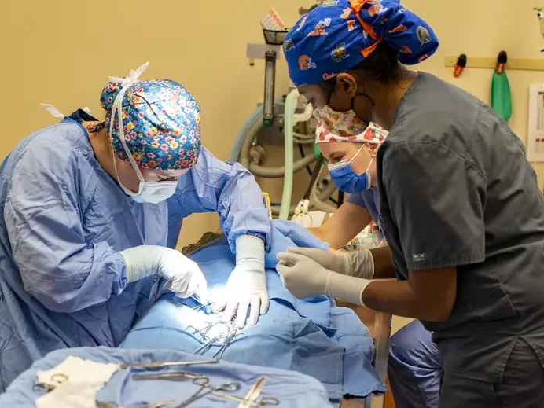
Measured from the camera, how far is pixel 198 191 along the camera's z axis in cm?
201

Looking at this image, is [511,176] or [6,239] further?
[6,239]

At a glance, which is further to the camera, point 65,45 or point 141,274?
point 65,45

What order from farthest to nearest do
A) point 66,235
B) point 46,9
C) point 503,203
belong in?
1. point 46,9
2. point 66,235
3. point 503,203

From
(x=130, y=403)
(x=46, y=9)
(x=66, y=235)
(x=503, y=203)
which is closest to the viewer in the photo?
(x=130, y=403)

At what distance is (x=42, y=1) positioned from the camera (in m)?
3.00

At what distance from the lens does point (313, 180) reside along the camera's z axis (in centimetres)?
288

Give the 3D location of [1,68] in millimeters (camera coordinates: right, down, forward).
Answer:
(-1318, -660, 3070)

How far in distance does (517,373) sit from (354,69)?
2.32 feet

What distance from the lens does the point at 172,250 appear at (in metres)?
1.77

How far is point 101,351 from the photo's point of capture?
1200mm

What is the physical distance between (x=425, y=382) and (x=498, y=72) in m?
1.62

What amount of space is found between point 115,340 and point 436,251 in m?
0.91

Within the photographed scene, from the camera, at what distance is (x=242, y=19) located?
9.87 ft

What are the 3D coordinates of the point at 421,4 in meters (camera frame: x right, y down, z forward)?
(0.70, -0.94, 2.97)

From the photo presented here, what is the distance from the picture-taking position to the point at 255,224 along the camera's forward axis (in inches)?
78.5

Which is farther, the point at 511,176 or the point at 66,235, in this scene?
the point at 66,235

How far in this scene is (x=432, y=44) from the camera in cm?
131

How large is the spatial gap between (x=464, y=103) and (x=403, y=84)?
0.43ft

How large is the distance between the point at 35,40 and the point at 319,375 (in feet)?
7.69

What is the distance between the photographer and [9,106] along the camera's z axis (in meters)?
3.14

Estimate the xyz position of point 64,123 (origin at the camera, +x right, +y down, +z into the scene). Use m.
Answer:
(-0.57, -0.22, 1.72)

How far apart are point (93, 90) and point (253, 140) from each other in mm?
852
